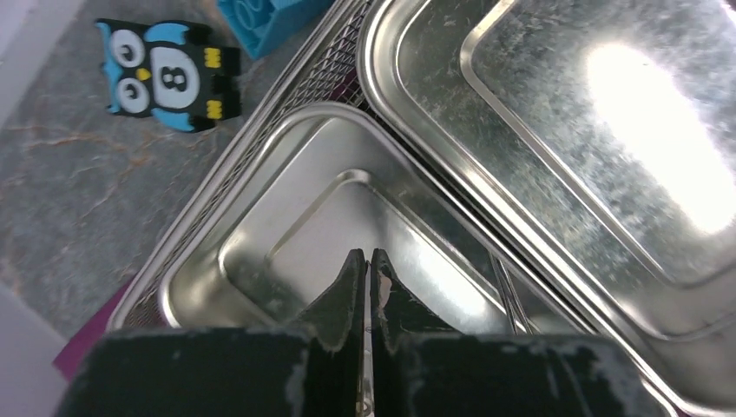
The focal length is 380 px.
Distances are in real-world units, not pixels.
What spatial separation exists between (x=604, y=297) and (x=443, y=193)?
0.118m

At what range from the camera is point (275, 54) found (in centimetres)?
19.5

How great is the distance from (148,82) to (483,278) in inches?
8.33

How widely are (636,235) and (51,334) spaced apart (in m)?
0.426

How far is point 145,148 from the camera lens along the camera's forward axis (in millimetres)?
229

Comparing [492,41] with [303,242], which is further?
[303,242]

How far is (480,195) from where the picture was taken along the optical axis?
0.556 feet

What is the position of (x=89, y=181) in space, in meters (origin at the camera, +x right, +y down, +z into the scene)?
(-0.188, -0.019, 0.245)

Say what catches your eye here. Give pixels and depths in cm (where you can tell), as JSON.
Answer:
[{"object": "black-and-blue owl toy", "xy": [166, 73], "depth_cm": 19.0}, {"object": "blue block", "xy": [270, 17]}, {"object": "slim metal instrument", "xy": [513, 300], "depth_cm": 22.0}]

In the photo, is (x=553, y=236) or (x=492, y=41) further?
(x=553, y=236)

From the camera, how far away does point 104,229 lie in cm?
25.8

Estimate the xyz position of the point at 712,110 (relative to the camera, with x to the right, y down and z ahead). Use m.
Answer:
(0.150, -0.044, 0.164)

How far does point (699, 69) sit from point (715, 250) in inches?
3.51

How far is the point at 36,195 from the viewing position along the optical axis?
0.259 m

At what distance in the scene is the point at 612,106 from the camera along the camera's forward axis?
0.564 feet

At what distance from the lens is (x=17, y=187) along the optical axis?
0.854 feet

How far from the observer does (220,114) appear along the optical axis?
194 mm

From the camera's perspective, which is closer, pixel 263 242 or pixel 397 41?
pixel 397 41
